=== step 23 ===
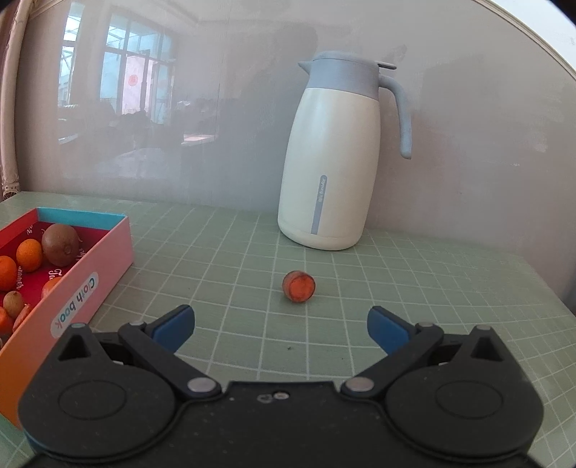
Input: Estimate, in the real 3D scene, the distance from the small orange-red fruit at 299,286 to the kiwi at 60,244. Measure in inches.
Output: 11
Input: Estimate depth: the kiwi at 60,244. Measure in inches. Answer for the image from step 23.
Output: 9
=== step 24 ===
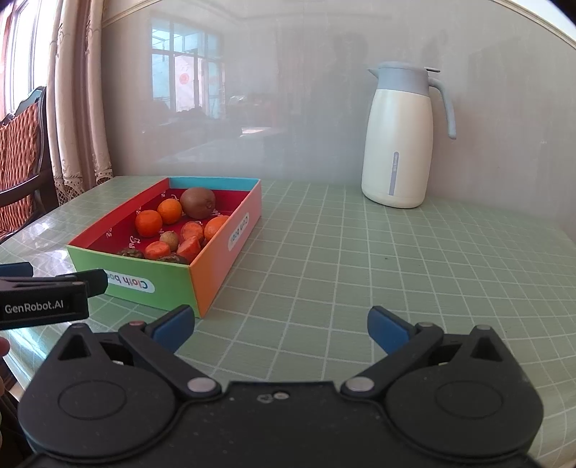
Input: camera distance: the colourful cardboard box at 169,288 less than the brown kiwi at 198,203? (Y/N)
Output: Y
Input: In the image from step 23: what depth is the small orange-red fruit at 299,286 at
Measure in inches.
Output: 10
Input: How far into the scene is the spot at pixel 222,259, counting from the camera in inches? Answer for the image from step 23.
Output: 13
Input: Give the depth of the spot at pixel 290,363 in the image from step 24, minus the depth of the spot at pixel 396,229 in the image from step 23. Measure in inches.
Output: -11
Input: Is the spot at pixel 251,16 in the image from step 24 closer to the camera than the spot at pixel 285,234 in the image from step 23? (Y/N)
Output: N
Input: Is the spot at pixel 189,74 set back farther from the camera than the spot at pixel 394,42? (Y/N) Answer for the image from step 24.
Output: Y
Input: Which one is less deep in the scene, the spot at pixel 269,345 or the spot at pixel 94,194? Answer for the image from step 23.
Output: spot at pixel 269,345
